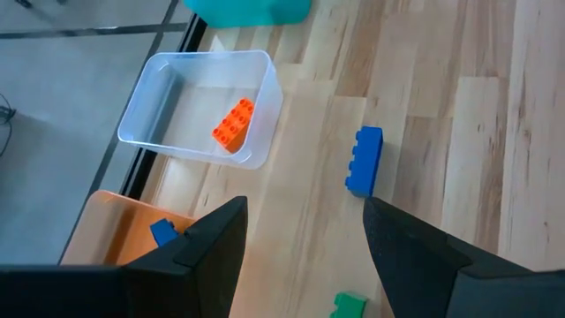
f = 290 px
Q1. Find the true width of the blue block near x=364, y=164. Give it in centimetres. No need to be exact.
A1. About 2 centimetres.

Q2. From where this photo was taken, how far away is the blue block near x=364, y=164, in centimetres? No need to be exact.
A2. About 27 centimetres.

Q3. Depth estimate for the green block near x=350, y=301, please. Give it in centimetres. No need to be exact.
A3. About 24 centimetres.

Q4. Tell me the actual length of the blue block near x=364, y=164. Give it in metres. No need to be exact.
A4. About 0.07 metres.

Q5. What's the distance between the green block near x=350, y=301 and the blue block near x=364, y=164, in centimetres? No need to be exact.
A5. About 12 centimetres.

